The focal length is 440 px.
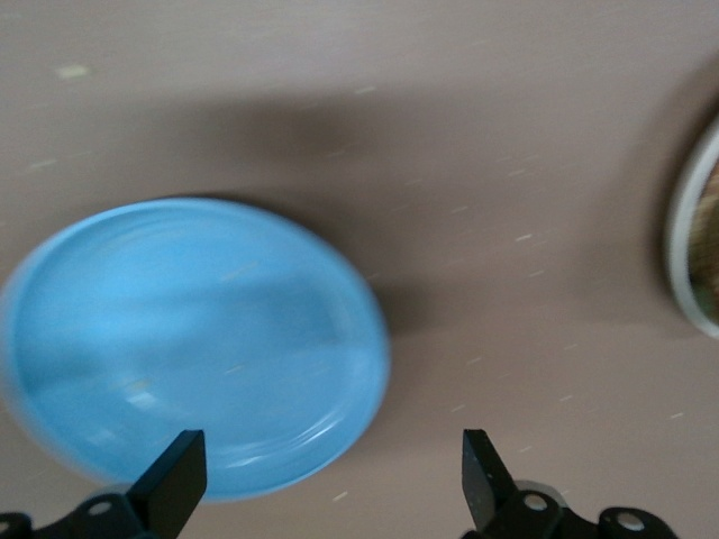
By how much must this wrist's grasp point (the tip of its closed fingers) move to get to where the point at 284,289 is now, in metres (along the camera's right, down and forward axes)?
(-0.034, -0.054, 0.084)

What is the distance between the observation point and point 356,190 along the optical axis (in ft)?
0.784

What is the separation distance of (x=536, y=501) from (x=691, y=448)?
0.375m

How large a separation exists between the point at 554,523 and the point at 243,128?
0.204m

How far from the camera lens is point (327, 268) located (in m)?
0.239

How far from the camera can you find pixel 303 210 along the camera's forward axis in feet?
0.787

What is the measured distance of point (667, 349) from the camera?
32.2 cm

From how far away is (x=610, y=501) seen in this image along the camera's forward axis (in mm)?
386

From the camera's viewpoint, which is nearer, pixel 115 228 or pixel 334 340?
pixel 115 228

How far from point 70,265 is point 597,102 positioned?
0.291m

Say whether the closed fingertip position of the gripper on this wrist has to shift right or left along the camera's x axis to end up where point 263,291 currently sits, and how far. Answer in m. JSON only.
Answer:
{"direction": "left", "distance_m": 0.046}

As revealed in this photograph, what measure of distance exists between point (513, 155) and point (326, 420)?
200 mm

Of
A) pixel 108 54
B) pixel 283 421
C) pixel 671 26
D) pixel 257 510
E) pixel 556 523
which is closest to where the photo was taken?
pixel 556 523

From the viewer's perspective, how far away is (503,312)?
28.7cm

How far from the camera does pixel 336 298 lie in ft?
0.822

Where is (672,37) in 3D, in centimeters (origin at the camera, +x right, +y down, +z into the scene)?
(16.3, -12.5, 22.9)

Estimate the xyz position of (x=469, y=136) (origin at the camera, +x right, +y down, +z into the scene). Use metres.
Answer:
(0.057, -0.075, 0.236)

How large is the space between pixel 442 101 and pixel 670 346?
254 mm

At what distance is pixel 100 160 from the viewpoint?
214 millimetres

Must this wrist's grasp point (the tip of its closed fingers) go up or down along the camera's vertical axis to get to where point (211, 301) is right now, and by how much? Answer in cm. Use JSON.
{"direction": "up", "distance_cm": 4.7}

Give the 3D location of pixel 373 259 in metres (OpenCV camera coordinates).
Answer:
(0.006, -0.009, 0.258)

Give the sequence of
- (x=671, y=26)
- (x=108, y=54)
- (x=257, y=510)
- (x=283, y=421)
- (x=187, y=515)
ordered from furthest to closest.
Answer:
(x=257, y=510), (x=283, y=421), (x=671, y=26), (x=108, y=54), (x=187, y=515)

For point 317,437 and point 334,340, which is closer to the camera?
point 334,340

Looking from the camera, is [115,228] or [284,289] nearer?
[115,228]

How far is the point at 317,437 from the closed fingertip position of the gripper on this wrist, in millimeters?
133

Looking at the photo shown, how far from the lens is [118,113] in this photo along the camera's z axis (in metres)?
0.207

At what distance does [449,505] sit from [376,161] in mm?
290
